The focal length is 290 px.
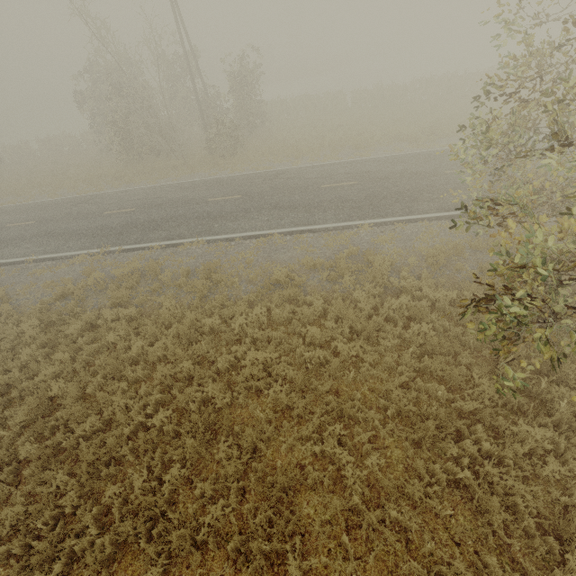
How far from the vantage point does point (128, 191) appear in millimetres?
17922

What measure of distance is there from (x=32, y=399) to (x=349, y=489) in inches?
298

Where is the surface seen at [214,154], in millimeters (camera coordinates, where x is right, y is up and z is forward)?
(-5046, 9194, 19812)

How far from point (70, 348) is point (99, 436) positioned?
3.27 m

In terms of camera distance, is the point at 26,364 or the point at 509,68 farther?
the point at 26,364

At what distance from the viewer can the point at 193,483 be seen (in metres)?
5.60

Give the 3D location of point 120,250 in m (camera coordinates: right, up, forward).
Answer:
(-7.36, 1.64, 12.62)

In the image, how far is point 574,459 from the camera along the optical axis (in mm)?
5148

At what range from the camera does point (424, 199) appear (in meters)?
12.2

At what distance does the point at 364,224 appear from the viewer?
11523mm

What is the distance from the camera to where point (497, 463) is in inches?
210

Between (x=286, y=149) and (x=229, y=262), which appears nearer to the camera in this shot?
(x=229, y=262)

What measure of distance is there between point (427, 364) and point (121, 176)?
22882mm

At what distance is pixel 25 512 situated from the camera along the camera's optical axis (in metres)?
5.75

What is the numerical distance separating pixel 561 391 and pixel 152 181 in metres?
21.5

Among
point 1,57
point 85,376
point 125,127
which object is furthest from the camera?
point 1,57

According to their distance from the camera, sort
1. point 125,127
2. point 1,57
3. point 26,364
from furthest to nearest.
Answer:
point 1,57, point 125,127, point 26,364

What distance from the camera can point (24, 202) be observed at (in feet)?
62.4

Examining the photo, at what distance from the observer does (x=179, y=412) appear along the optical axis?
6.93 meters

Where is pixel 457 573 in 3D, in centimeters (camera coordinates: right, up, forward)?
(257, -434, 437)

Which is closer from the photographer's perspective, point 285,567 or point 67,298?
point 285,567
